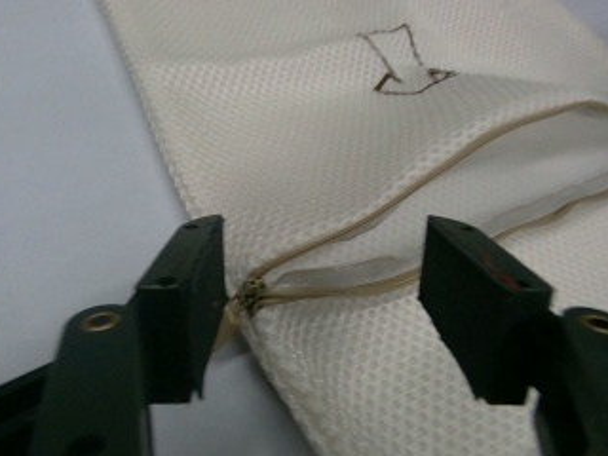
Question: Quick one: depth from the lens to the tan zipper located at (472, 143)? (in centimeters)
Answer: 17.2 centimetres

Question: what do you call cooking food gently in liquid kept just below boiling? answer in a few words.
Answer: simmering

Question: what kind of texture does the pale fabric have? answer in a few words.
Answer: a honeycomb-like mesh

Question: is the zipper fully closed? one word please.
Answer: no

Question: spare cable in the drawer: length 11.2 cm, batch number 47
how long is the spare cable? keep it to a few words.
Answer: 11.2 cm

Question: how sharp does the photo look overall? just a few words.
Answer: a bit soft and grainy

